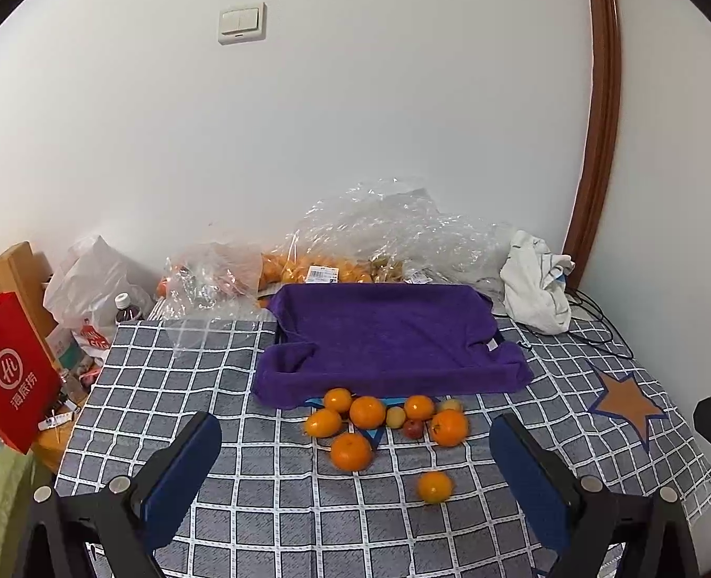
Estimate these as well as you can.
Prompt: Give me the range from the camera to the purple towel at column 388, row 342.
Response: around 47.0cm

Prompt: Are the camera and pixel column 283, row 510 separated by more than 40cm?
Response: no

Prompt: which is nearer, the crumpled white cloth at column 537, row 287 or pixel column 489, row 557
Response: pixel column 489, row 557

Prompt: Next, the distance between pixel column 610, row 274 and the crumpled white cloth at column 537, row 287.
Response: around 32.1cm

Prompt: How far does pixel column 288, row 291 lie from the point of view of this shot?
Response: around 52.4cm

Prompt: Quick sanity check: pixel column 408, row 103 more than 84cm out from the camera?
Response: no

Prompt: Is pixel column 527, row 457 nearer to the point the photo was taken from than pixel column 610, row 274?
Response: yes

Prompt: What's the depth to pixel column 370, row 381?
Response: around 36.7cm

